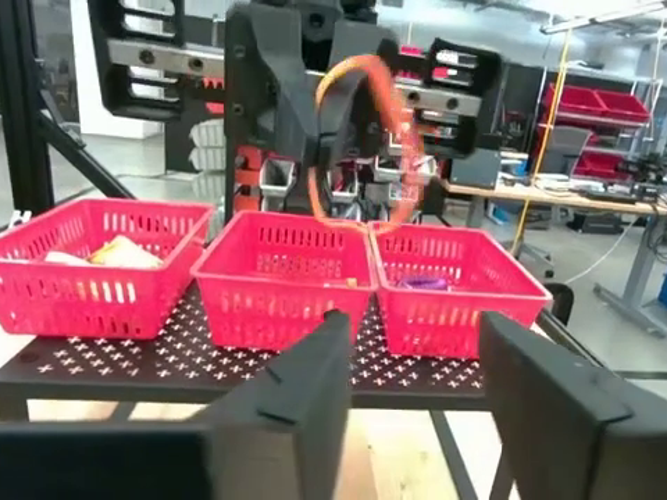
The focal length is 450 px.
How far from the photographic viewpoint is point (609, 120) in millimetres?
4092

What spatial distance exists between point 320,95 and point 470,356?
0.216m

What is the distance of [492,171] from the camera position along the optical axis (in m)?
2.256

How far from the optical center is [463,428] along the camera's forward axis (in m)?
0.438

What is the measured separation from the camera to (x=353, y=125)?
0.208 m

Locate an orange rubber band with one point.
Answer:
(366, 139)

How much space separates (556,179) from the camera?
9.148 ft

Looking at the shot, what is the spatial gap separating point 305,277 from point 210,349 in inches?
5.47

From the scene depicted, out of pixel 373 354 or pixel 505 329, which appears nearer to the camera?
pixel 505 329

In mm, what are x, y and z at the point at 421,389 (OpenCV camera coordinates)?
(56, 88, 275)

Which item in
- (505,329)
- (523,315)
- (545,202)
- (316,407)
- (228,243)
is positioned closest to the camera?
(316,407)

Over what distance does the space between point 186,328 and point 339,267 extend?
0.493 feet

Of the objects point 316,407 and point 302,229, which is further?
point 302,229

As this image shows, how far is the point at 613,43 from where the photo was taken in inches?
173.94

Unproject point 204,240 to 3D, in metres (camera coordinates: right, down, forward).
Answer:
(-0.107, -0.008, 0.386)

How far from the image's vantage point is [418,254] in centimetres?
42.1

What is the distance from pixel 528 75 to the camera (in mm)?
4340

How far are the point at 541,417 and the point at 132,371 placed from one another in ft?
0.840
